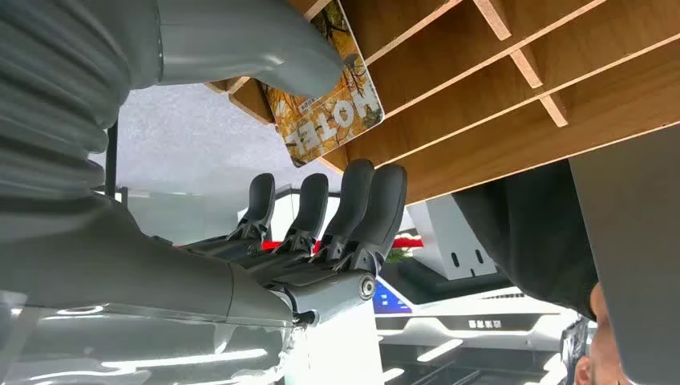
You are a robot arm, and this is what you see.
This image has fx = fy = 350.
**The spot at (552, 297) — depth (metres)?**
~0.66 metres

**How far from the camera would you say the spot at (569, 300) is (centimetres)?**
~65 centimetres

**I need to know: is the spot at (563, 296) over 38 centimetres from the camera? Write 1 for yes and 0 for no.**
1

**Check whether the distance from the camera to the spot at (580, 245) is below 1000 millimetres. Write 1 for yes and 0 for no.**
1

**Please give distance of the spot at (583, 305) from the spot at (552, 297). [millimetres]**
~49 millimetres

